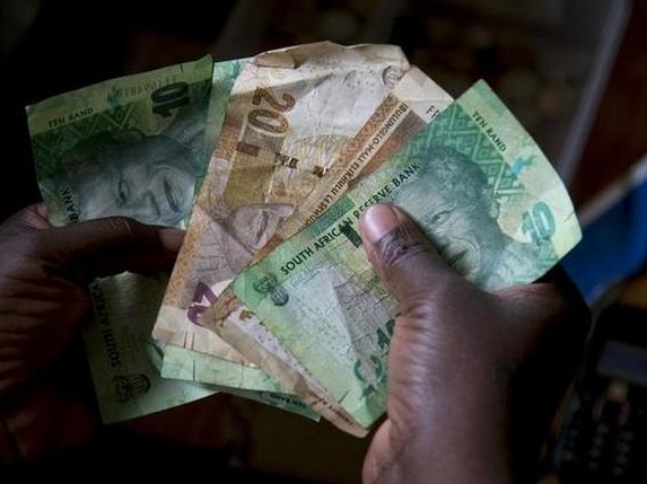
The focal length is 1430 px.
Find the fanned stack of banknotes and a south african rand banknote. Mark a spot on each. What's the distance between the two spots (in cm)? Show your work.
Fanned stack of banknotes: pixel (285, 219), depth: about 54.5 cm
South african rand banknote: pixel (451, 207), depth: about 52.5 cm
Offset across the image: about 6.1 cm
Depth offset = 54.5 - 52.5 = 2.0 cm
Straight-line distance = sqrt(offset across the image^2 + depth offset^2) = sqrt(6.1^2 + 2.0^2) = 6.4 cm
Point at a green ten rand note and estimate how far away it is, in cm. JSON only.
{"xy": [142, 185], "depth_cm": 55.4}
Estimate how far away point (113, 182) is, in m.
0.553
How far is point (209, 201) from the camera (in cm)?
54.0
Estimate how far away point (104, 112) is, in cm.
54.0
